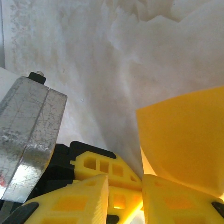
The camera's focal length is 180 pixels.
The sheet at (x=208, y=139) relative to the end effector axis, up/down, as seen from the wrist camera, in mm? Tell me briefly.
About 13 millimetres up.
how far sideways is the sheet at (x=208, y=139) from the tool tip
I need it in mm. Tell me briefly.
Roughly 48 millimetres to the right.
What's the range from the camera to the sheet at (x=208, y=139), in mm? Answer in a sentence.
It's roughly 106 millimetres from the lens.
